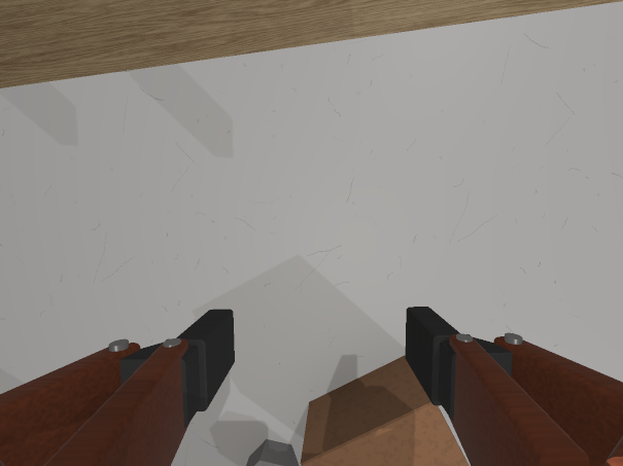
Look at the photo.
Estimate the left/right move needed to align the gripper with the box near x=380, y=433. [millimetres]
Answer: Right 30 mm.
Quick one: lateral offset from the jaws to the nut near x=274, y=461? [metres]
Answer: Left 0.030 m.
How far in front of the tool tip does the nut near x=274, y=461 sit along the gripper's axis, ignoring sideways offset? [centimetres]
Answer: 5.6 cm.
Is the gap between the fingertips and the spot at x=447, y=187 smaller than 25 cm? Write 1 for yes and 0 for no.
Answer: 1
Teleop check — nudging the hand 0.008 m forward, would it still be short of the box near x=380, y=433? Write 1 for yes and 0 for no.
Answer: 1
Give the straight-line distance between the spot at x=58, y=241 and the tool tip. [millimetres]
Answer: 196 mm.
